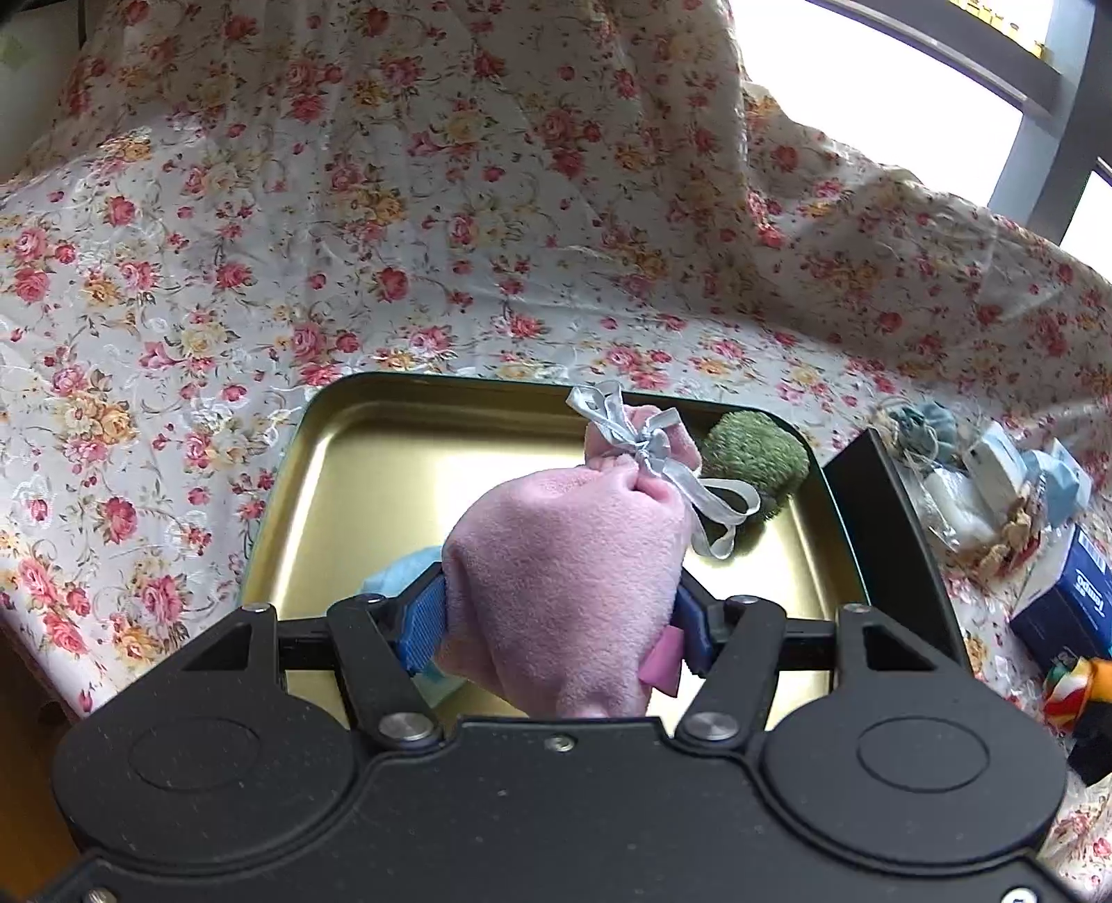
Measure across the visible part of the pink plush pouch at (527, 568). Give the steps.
Physical size ≈ 5.8 cm
Endpoints: (443, 561), (678, 583)
Size in the image = √((678 - 443)² + (583 - 561)²) = 236 px
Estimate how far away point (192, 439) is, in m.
0.262
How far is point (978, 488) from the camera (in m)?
0.289
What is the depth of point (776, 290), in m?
0.448
